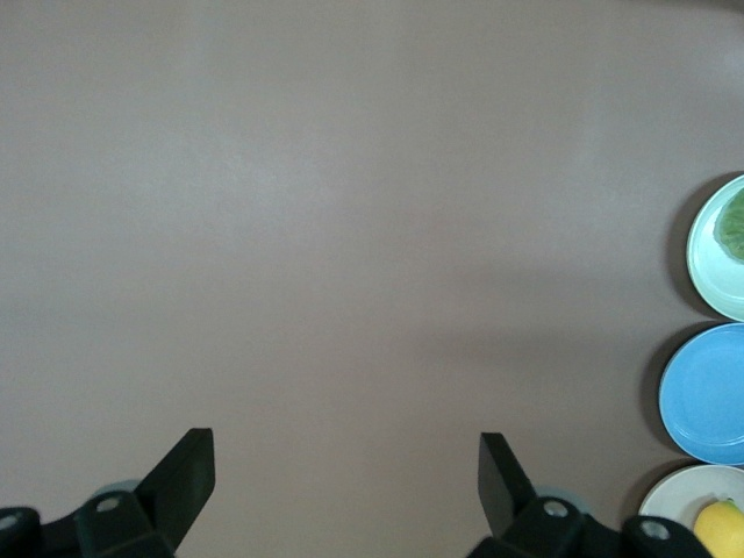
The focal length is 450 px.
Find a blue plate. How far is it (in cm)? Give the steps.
Position in the image: (701, 394)
Endpoints: (701, 334), (701, 459)
Size in the image = 459 - 334 = 125 px
Actual size ~ 17.6 cm
Depth = focal length * actual size / size in the image = 450 * 17.6 / 125 = 63.4 cm
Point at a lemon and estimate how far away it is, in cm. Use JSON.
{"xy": [719, 523], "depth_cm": 60.7}
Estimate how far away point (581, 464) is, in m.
0.637
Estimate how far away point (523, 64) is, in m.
0.569
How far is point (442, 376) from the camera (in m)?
0.623
